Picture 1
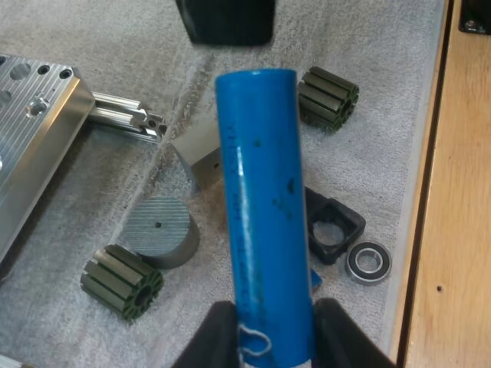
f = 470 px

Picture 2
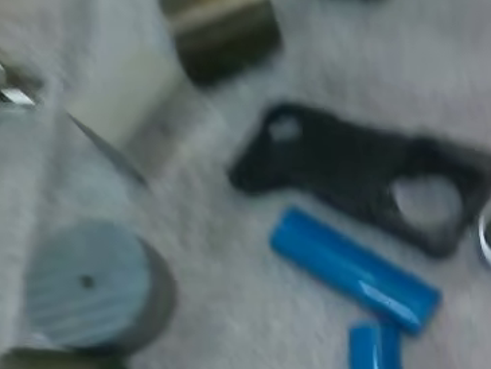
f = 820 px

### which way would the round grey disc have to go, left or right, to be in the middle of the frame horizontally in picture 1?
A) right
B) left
A

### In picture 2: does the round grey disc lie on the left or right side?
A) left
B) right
A

